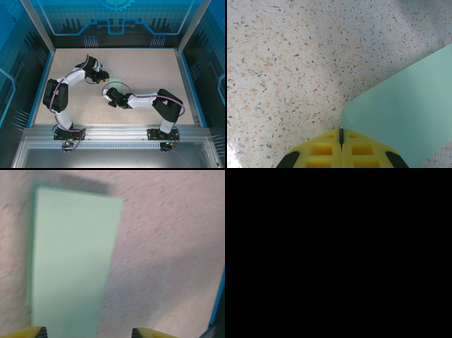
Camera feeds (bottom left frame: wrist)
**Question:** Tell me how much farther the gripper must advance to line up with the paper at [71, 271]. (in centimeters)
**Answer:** 10.2

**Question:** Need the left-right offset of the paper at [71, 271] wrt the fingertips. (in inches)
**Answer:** 0.7 to the left

